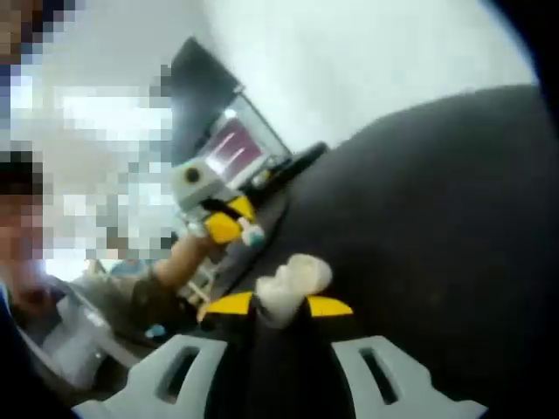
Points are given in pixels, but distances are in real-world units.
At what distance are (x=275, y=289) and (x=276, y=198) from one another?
0.49 metres

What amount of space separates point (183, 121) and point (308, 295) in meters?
0.86

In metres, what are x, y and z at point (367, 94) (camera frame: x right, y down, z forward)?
(0.346, -0.459, 0.565)

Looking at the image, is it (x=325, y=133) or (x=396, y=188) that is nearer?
(x=396, y=188)

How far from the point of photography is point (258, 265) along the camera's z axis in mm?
247

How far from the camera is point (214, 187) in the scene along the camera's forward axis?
0.26 m

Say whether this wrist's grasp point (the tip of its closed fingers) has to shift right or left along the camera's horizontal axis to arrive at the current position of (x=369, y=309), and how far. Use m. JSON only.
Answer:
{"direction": "right", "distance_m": 0.042}

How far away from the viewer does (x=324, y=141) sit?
1.25m

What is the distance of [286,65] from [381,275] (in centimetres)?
110.9

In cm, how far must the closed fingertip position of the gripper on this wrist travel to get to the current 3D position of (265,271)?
10.2

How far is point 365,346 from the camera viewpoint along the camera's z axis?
0.05 meters

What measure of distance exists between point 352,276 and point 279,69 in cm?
119.9

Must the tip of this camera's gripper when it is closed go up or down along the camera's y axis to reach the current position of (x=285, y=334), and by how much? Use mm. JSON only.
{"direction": "down", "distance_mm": 34}

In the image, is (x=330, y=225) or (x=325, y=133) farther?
(x=325, y=133)

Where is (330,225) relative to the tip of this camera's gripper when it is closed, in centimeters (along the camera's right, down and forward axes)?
(4.8, -3.8, 8.1)

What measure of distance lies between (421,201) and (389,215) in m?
0.03

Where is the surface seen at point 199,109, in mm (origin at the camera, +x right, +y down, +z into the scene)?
(-328, -414, 624)

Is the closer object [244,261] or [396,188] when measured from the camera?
[396,188]

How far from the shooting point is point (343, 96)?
0.69 metres

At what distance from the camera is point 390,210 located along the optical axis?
0.15m

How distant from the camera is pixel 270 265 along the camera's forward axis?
0.739 feet

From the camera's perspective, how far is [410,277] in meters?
0.09

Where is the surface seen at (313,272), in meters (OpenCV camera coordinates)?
(0.020, 0.038, 0.106)

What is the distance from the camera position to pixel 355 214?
19.2cm

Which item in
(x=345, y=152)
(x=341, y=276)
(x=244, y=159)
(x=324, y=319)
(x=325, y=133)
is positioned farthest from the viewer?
(x=325, y=133)

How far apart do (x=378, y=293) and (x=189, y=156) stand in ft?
3.08

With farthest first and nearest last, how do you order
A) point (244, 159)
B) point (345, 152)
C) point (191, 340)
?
point (244, 159) > point (345, 152) > point (191, 340)
